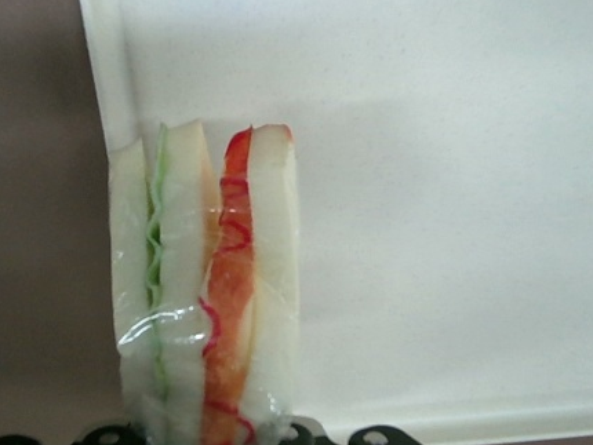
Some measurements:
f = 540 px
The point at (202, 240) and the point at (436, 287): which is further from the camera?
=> the point at (436, 287)
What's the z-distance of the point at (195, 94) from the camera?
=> 0.203 m
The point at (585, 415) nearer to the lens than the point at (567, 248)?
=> no
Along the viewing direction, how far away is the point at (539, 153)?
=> 0.227 m
